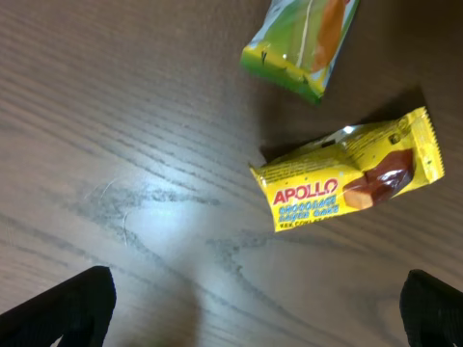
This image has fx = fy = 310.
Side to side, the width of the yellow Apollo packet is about 50 mm.
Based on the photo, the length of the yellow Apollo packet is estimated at 106 mm.
